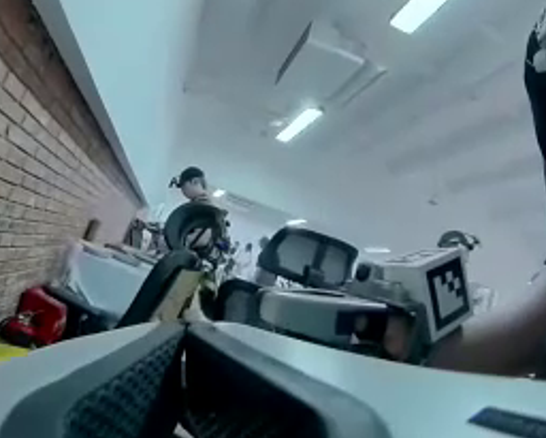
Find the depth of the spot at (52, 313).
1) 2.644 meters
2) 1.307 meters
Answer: 2) 1.307 meters
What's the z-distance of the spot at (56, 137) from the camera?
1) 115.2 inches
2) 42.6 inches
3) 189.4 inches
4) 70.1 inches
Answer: 2) 42.6 inches
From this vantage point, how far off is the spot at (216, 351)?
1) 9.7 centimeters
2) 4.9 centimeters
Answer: 1) 9.7 centimeters
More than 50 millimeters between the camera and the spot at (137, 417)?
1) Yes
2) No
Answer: 1) Yes
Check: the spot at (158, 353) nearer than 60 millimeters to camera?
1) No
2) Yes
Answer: 1) No
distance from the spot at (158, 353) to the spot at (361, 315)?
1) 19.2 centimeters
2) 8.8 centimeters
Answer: 1) 19.2 centimeters
